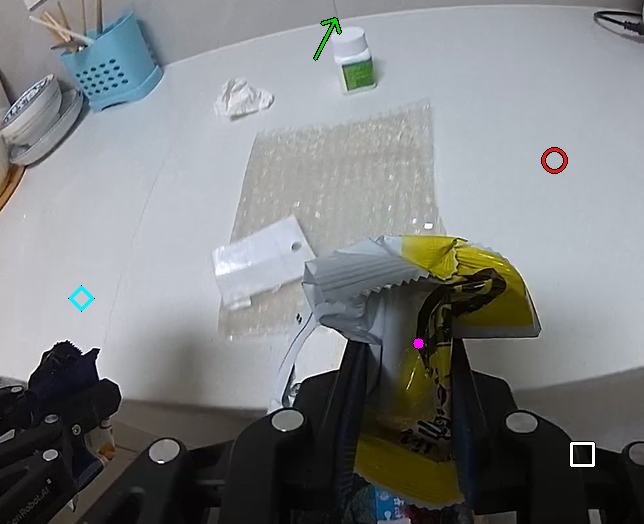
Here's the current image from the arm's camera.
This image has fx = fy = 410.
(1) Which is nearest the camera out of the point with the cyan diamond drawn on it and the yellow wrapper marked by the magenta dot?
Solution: the yellow wrapper marked by the magenta dot
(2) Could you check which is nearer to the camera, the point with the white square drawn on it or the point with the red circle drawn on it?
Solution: the point with the white square drawn on it
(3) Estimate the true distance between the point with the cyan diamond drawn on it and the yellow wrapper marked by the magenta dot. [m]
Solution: roughly 0.395 m
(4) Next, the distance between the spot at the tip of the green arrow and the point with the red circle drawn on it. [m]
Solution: roughly 0.419 m
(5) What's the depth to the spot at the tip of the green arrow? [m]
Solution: roughly 0.548 m
